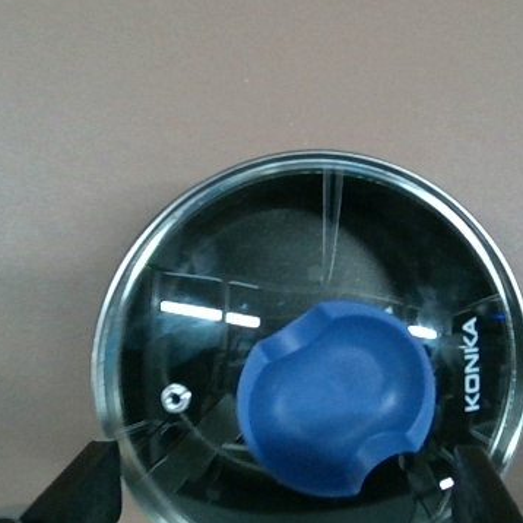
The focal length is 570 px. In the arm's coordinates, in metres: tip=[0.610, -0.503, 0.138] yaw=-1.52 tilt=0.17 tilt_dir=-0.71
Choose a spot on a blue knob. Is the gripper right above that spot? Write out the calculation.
Blue knob: pixel (336, 389)
Spot straight below the gripper: (287, 474)
Error right in the image ≈ 0.016 m
Error up in the image ≈ 0.024 m
Image right, in the arm's axes = (cos(yaw), sin(yaw)) = (cos(-1.52), sin(-1.52)) = (0.051, -0.999)
Image up, in the arm's axes = (-sin(yaw), cos(yaw)) = (0.999, 0.051)
Move = error right × image right + error up × image up = 0.016 × (0.051, -0.999) + 0.024 × (0.999, 0.051) = (0.025, -0.015) m
New position = tip + move = (0.610, -0.503) + (0.025, -0.015) = (0.635, -0.518) m
Distance to move = √(0.025² + (-0.015)²) = 0.029 m
Lined up (within 0.02 m)? 0.029 ≥ 0.02, so no
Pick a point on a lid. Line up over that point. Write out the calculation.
Lid: pixel (291, 235)
Spot straight below the gripper: (287, 474)
Error right in the image ≈ 0.009 m
Error up in the image ≈ 0.080 m
Image right, in the arm's axes = (cos(yaw), sin(yaw)) = (cos(-1.52), sin(-1.52)) = (0.051, -0.999)
Image up, in the arm's axes = (-sin(yaw), cos(yaw)) = (0.999, 0.051)
Move = error right × image right + error up × image up = 0.009 × (0.051, -0.999) + 0.080 × (0.999, 0.051) = (0.080, -0.005) m
New position = tip + move = (0.610, -0.503) + (0.080, -0.005) = (0.690, -0.508) m
Distance to move = √(0.080² + (-0.005)²) = 0.080 m
Lined up already (within 0.02 m)? 0.080 ≥ 0.02, so no
